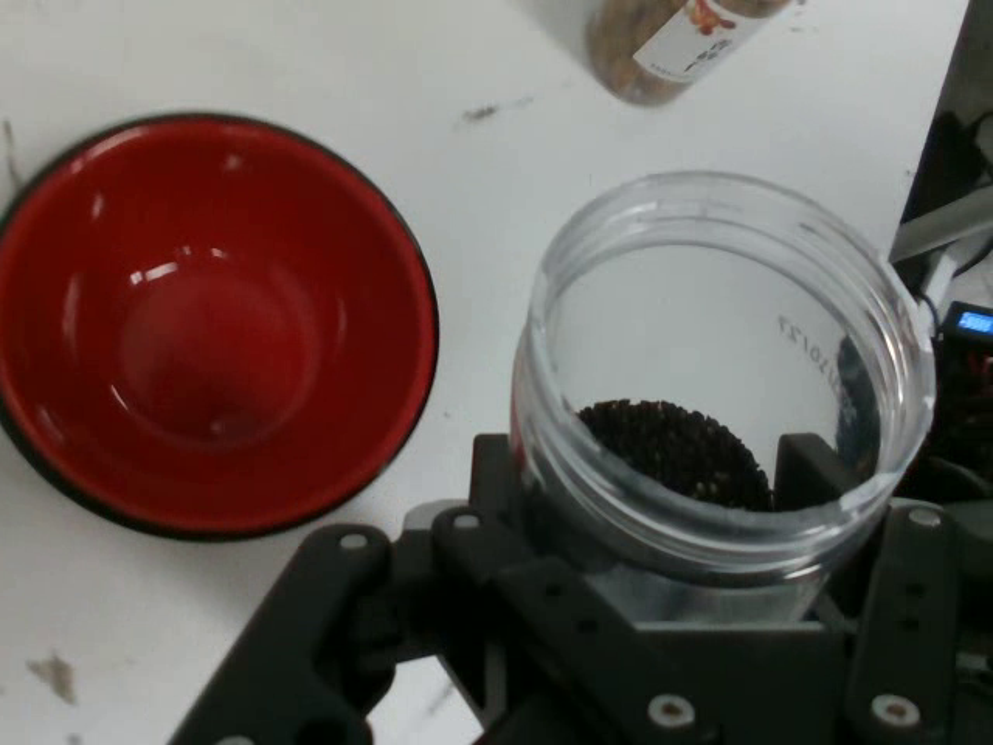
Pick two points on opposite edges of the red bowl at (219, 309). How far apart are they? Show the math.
Actual size ≈ 15.2 cm
Edges: (218, 115), (218, 537)
Size in pixels = 537 − 115 = 422 px
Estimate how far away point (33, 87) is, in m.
0.386
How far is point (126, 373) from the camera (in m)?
0.371
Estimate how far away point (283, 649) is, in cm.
11.2
